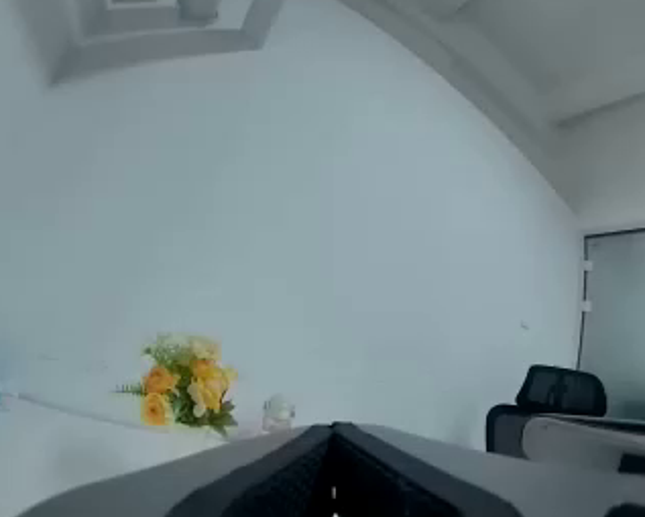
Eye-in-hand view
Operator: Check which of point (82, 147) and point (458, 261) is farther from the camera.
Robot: Point (458, 261) is farther.
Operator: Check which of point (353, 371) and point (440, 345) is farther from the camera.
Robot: Point (440, 345) is farther.
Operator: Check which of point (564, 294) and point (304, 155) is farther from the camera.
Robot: Point (564, 294) is farther.
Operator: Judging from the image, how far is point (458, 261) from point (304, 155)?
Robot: It's about 0.82 m.
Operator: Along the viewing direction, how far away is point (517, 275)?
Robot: That's 1.56 m.
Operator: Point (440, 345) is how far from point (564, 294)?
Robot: Roughly 1.42 m in a straight line.
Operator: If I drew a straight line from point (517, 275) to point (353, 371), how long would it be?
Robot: About 1.18 m apart.
